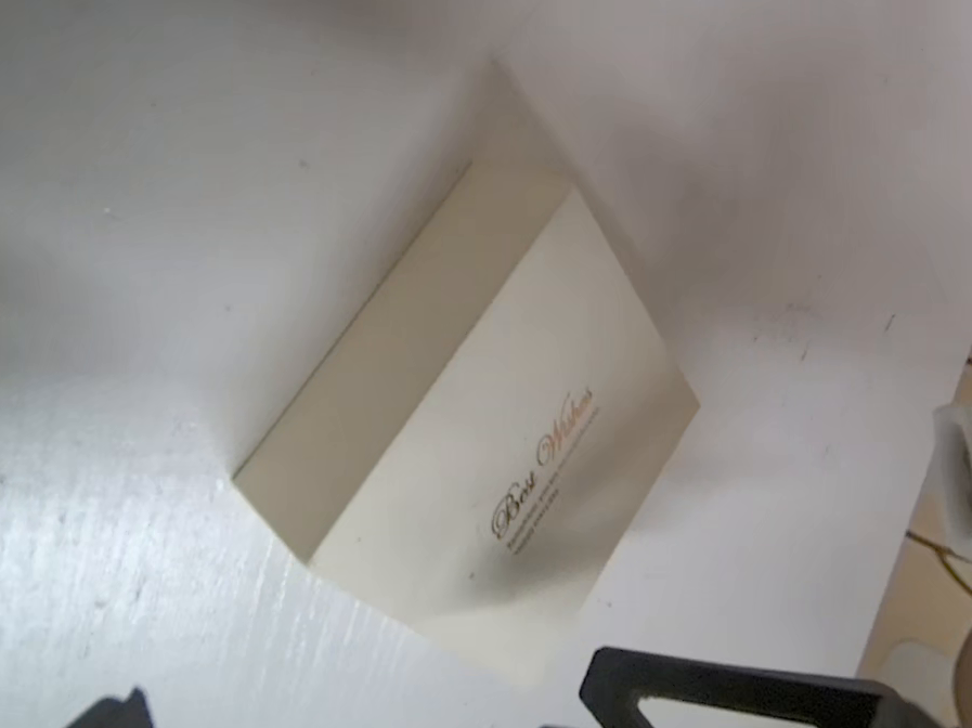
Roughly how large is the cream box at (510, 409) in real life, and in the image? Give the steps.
True size ≈ 9.7 cm
Endpoints: (367, 603), (619, 264)
Apparent size = √((619 - 367)² + (603 - 264)²) = 422 px
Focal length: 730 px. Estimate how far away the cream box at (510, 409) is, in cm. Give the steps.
Distance from the camera = focal length × true size / apparent size = 730 × 9.7 / 422 = 16.8 cm
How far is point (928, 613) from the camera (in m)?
0.581
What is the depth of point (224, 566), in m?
0.164
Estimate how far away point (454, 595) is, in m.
0.177
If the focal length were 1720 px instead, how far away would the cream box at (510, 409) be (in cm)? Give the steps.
Distance from the camera = focal length × true size / apparent size = 1720 × 9.7 / 422 = 39.5 cm
